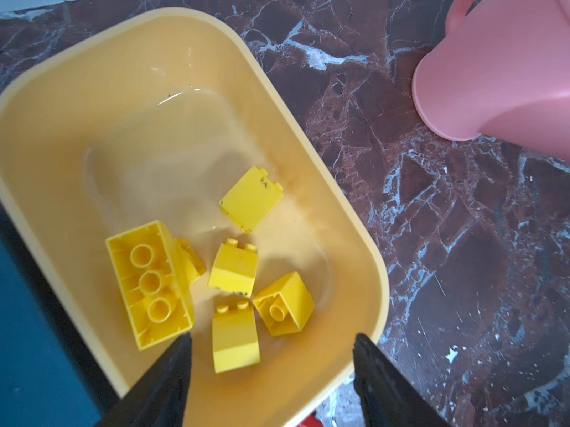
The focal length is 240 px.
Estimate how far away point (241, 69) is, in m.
0.166
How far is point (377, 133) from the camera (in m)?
0.237
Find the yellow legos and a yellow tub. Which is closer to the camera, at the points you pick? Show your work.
Yellow legos: at (233, 271), depth ≈ 17.1 cm
Yellow tub: at (153, 110), depth ≈ 20.4 cm
Comparison: 17.1 < 20.4
Closer to the camera: yellow legos
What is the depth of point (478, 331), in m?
0.228
